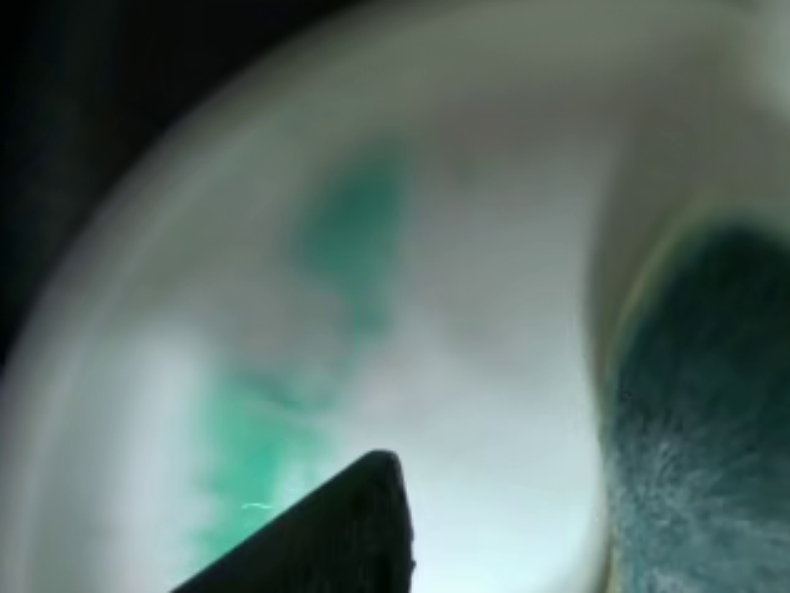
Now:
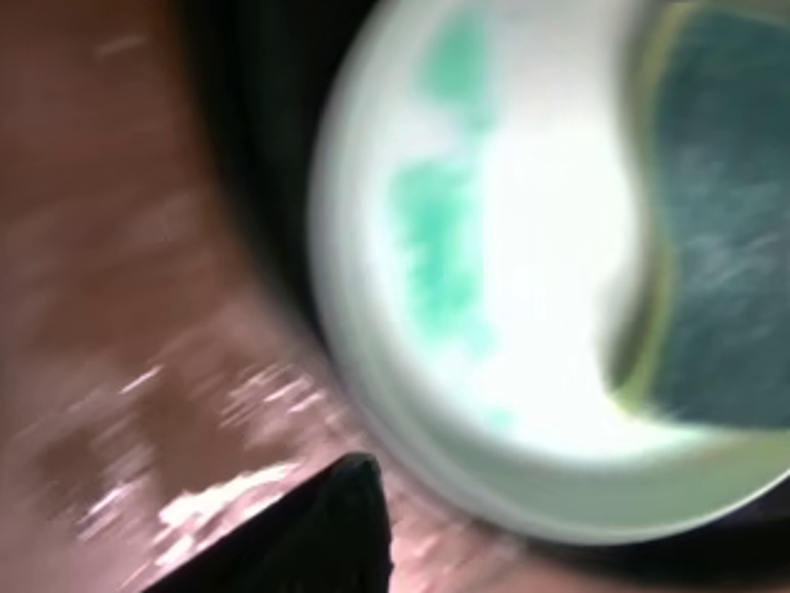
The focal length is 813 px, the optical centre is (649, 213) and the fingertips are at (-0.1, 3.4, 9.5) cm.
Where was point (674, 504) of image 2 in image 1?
out of view
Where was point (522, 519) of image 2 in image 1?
out of view
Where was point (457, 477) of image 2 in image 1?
out of view
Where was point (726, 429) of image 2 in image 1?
out of view
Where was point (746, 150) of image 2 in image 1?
[757, 457]
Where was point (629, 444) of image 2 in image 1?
out of view
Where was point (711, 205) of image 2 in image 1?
[691, 529]
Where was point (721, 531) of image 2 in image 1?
out of view
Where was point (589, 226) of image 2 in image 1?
[522, 515]
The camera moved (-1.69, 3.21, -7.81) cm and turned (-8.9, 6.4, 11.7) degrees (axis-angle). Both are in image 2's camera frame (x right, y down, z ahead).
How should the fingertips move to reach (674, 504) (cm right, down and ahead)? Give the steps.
Match in image 1: out of view, so can't triangulate
Depth ≈ 23.7 cm
Right of the camera = (x − centre x) × depth / focal length = (674 − 649) × 23.7 / 813 = 0.7 cm
Down from the camera = (y − centre y) × depth / focal length = (504 − 213) × 23.7 / 813 = 8.5 cm
From the fingertips = (right, down, depth) − fingertips = (0.7, 8.5, 23.7) − (-0.1, 3.4, 9.5) = (0.8, 5.1, 14.2) cm
Between the fingers? no
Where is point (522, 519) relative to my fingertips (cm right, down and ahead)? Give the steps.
Match in image 1: out of view, so can't triangulate
Depth ≈ 21.4 cm
Right of the camera = (x − centre x) × depth / focal length = (522 − 649) × 21.4 / 813 = -3.3 cm
Down from the camera = (y − centre y) × depth / focal length = (519 − 213) × 21.4 / 813 = 8.1 cm
From the fingertips = (right, down, depth) − fingertips = (-3.3, 8.1, 21.4) − (-0.1, 3.4, 9.5) = (-3.2, 4.7, 11.9) cm
Between the fingers? no
